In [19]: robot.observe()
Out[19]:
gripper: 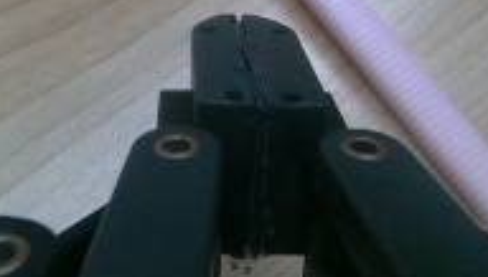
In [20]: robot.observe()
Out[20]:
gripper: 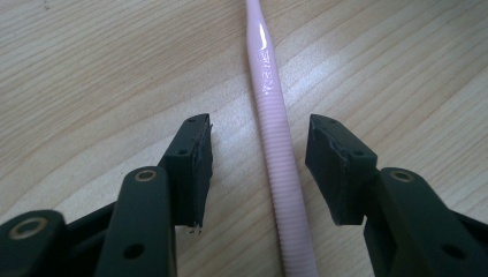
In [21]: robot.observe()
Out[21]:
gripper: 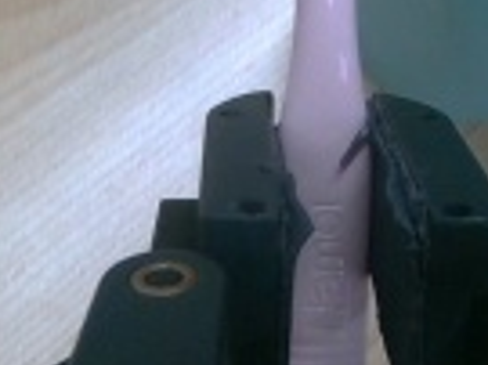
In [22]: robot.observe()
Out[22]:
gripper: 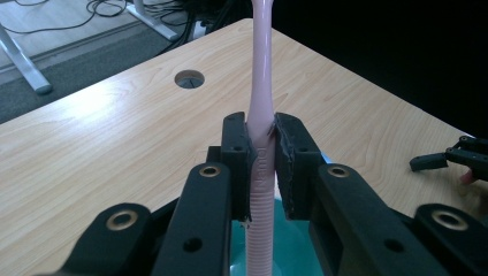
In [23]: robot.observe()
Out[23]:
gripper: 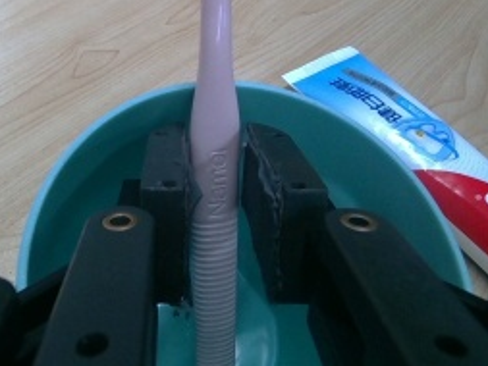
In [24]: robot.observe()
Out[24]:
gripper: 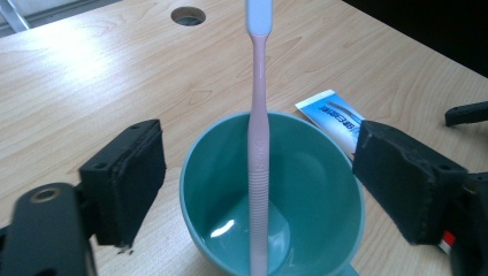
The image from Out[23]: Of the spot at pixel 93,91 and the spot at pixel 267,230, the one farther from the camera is the spot at pixel 93,91.
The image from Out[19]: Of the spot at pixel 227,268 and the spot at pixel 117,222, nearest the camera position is the spot at pixel 117,222.
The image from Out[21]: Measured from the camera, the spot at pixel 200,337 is 6.6 cm away.
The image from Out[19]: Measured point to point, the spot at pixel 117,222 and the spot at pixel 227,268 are 6.4 cm apart.
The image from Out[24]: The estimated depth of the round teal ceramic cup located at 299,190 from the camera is 17.2 cm.
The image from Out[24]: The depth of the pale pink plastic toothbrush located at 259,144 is 13.8 cm.
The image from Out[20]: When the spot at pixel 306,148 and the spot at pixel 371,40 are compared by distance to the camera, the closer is the spot at pixel 306,148.
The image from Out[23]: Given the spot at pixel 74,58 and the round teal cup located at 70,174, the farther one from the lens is the spot at pixel 74,58.
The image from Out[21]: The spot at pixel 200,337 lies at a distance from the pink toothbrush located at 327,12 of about 4.0 cm.
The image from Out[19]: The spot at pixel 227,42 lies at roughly 10.3 cm from the camera.
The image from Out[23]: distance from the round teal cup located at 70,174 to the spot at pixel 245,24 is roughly 21.1 cm
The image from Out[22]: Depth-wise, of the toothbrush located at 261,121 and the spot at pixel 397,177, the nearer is the toothbrush located at 261,121.
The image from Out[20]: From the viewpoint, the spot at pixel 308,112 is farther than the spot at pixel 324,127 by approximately 3.4 cm.
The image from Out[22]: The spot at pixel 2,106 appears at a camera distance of 110.4 cm.
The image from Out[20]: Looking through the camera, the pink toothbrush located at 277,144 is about 11.2 cm away.
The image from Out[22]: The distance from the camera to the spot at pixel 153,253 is 6.3 cm.
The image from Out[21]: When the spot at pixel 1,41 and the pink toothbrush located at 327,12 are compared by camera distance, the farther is the spot at pixel 1,41.
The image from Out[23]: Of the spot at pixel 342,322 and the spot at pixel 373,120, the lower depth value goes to the spot at pixel 342,322.
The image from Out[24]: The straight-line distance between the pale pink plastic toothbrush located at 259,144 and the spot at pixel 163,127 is 14.1 cm.
